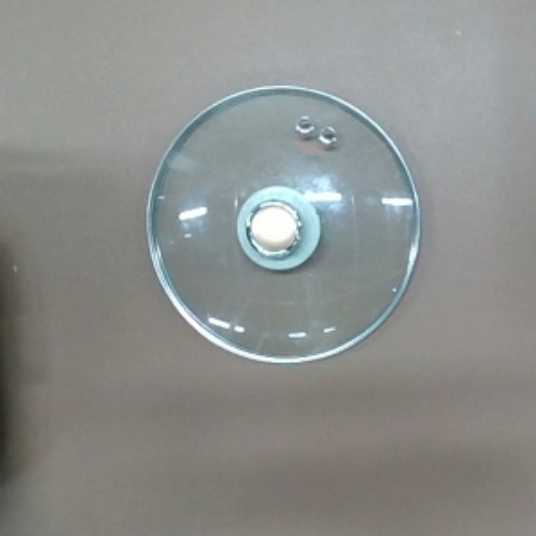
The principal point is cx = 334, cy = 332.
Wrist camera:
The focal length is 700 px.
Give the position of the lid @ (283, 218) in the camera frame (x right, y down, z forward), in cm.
-4.1, -9.1, 55.1
